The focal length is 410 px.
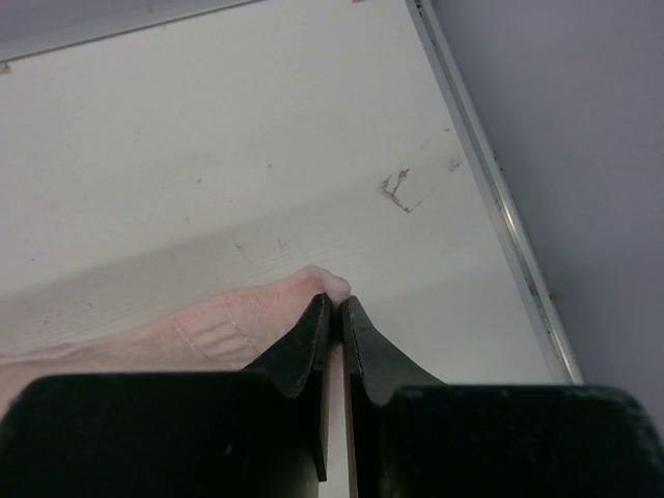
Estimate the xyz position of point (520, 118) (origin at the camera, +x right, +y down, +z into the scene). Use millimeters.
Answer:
(192, -146, 433)

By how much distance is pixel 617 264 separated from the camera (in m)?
0.368

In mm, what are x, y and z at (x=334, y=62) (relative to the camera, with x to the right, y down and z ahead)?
(-6, -214, 452)

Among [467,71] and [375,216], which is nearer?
[375,216]

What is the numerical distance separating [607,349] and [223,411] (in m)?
0.481

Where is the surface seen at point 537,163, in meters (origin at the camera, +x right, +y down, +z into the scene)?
(0.209, -0.098, 0.429)

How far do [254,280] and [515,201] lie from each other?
0.317 meters

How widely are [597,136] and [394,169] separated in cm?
18.7

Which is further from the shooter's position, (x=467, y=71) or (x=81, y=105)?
(x=467, y=71)

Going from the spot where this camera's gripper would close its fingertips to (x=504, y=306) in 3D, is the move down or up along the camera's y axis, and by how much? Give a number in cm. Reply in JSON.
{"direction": "down", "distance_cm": 3.5}

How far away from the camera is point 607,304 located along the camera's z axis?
395mm

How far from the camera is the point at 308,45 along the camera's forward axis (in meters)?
0.453

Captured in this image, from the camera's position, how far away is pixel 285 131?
43.5 cm

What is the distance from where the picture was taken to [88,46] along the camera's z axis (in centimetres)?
43.3

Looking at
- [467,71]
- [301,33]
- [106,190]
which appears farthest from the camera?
[467,71]

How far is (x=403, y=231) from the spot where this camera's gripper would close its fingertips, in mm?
291

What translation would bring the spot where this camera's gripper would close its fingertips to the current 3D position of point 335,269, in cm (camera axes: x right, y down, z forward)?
(-0.3, -0.4, 26.8)

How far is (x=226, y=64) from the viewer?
442mm

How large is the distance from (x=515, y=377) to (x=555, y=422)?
43.1 centimetres

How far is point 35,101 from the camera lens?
0.420 meters

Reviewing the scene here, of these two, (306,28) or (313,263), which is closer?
(313,263)

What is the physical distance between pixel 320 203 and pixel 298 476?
37.3 centimetres

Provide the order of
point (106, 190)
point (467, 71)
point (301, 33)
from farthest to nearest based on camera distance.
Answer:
point (467, 71) → point (301, 33) → point (106, 190)

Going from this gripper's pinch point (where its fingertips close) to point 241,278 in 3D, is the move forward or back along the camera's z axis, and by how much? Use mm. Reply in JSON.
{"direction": "forward", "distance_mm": 259}

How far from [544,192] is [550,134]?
6.4cm

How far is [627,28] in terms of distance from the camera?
29.2cm

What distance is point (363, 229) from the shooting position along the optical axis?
426 millimetres
